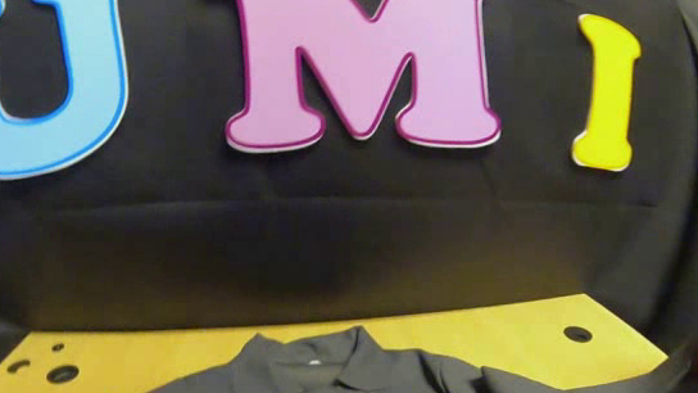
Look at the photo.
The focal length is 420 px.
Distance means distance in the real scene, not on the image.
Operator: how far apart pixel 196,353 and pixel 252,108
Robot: Approximately 38.7 centimeters
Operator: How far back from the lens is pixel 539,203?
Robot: Approximately 59.3 centimeters
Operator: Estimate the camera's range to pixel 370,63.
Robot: Approximately 46.9 centimeters
